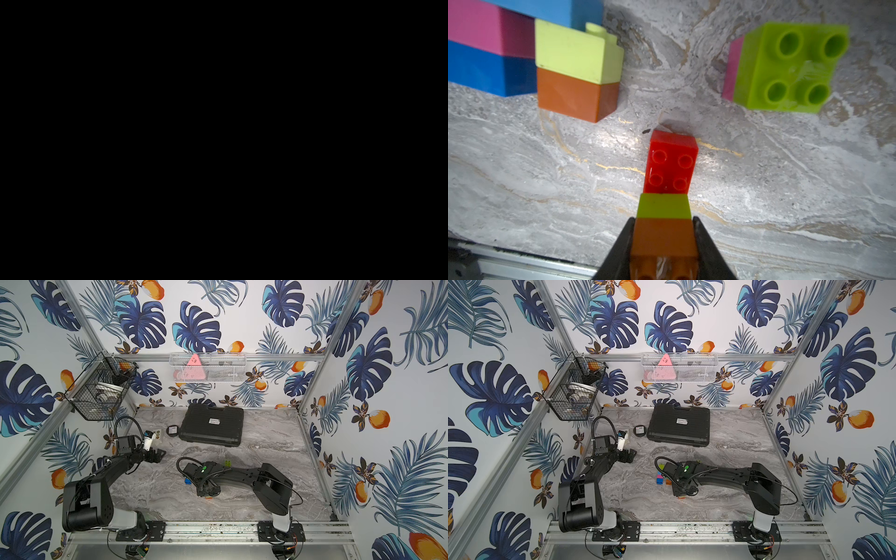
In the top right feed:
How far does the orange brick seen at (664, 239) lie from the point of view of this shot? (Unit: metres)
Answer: Around 0.072 meters.
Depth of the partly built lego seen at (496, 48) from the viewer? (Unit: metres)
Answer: Roughly 0.072 meters from the viewpoint.
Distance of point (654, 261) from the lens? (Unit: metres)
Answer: It's 0.065 meters away.
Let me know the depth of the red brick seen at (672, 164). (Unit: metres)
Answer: The depth is 0.097 meters.
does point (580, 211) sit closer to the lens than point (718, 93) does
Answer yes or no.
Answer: No.
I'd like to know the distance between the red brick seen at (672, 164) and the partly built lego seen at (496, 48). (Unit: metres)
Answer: I'd say 0.101 meters.
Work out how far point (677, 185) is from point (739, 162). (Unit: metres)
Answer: About 0.052 meters.
